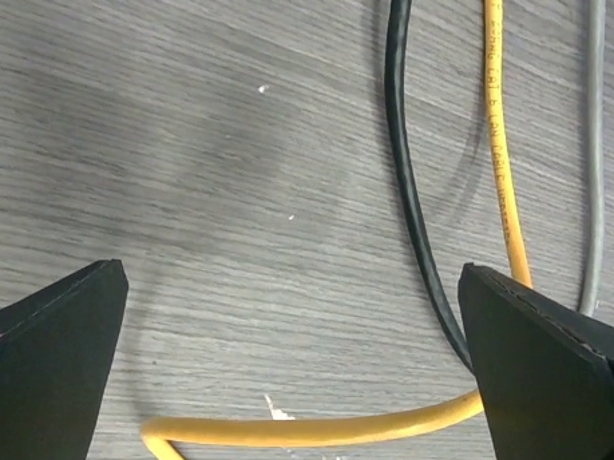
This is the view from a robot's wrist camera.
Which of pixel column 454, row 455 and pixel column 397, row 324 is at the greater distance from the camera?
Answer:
pixel column 454, row 455
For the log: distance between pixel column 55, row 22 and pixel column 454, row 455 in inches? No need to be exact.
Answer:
10 inches
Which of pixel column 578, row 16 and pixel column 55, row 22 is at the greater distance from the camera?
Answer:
pixel column 578, row 16
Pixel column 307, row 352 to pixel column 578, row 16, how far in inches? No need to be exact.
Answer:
7 inches
